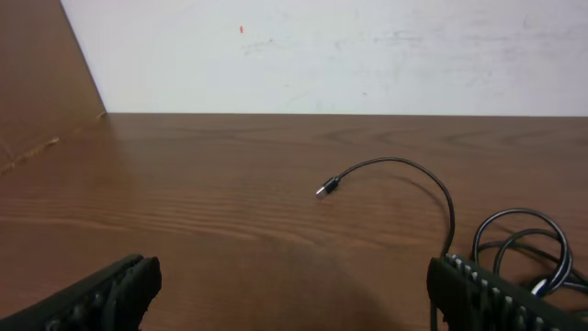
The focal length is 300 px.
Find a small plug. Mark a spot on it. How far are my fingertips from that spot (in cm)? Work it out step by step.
Where the fingertips would meet: pixel (293, 271), depth ≈ 9.5 cm
Small plug: pixel (329, 185), depth ≈ 38.8 cm
Ahead = object depth - fingertip depth = 38.8 - 9.5 = 29.3 cm
Right of the fingertips ≈ 4.4 cm
Down from the fingertips ≈ -0.9 cm
Straight-line distance = sqrt(ahead^2 + right^2 + down^2) = sqrt(29.3^2 + 4.4^2 + (-0.9)^2) = 29.6 cm
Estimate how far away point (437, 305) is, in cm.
9.0
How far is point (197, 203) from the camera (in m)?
0.387
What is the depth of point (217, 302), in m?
0.267
